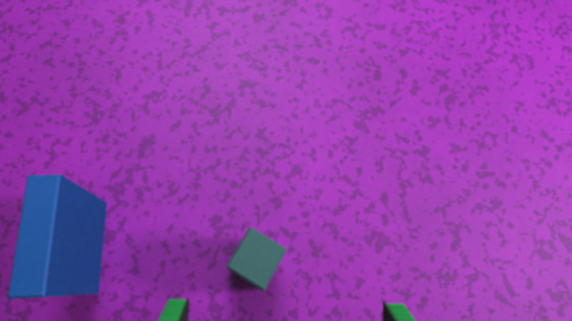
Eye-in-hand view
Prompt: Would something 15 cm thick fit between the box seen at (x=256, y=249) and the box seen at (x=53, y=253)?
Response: no

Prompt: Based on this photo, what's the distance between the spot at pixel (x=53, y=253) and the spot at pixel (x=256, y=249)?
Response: 9 cm

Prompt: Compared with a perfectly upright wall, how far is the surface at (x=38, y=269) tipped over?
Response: 89 degrees

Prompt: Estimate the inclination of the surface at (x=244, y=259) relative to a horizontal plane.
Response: 0 degrees

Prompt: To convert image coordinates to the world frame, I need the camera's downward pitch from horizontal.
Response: 73 degrees

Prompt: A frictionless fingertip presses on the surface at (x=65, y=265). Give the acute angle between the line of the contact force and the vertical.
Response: 90 degrees

